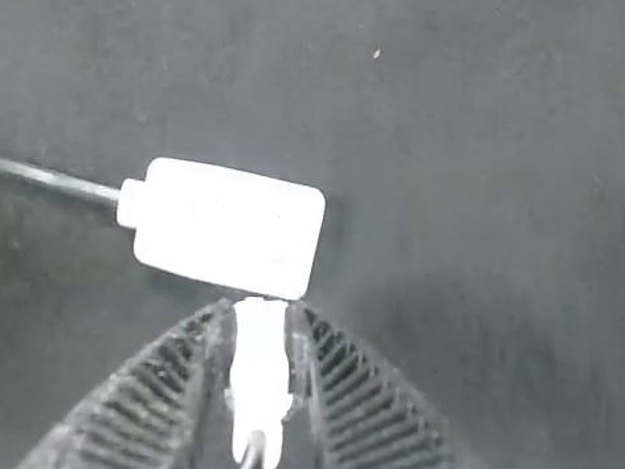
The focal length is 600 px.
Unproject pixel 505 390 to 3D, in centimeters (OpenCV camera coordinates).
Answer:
(6.0, 4.9, 18.9)

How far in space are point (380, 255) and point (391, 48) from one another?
6.1cm

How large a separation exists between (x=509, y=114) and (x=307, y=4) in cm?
6.8

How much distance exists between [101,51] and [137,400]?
11.8 cm

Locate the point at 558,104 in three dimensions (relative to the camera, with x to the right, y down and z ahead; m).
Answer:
(0.073, -0.039, 0.183)

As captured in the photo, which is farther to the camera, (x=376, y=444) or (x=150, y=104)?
(x=150, y=104)

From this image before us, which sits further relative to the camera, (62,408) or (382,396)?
(62,408)

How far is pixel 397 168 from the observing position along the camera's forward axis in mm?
182

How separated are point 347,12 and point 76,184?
3.73 inches

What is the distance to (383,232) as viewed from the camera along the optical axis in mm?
183

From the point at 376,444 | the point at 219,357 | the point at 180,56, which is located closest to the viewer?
the point at 376,444

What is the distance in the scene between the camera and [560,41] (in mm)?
182

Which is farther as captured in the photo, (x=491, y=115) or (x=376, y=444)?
(x=491, y=115)

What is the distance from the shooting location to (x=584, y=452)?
0.631 ft

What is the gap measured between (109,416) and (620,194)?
0.162 meters

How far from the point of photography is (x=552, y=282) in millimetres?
187

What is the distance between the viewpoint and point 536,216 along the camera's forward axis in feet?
0.608

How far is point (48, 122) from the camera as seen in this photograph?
0.575ft

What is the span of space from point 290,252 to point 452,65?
7.5cm

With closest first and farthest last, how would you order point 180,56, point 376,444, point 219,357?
point 376,444
point 219,357
point 180,56

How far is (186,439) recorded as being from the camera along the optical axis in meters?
0.088

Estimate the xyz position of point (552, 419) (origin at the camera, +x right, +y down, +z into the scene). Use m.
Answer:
(0.075, 0.058, 0.191)

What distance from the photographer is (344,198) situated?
0.596ft
